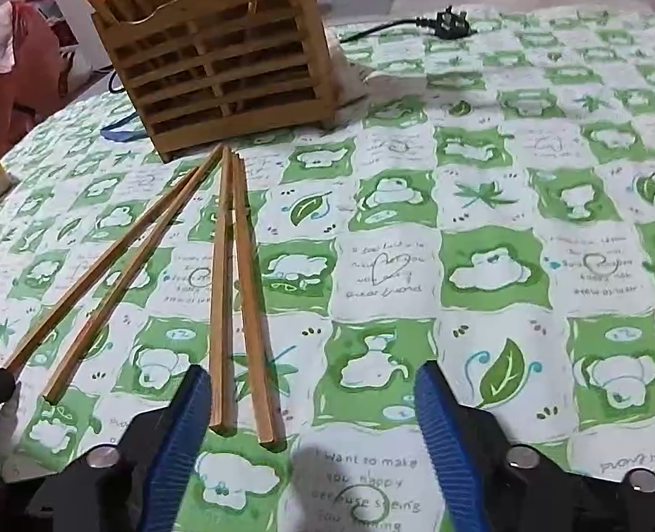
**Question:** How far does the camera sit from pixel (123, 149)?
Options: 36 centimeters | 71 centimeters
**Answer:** 36 centimeters

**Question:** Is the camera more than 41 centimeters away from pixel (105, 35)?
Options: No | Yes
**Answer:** No

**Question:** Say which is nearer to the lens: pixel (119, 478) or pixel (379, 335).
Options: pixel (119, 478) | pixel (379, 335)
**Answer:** pixel (119, 478)

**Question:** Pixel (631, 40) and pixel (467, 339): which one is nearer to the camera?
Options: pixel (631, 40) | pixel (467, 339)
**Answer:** pixel (467, 339)

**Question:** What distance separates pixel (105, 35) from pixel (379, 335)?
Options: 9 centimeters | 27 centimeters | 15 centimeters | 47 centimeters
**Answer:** 27 centimeters

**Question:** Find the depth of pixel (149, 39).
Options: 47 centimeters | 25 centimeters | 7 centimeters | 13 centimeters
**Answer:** 25 centimeters

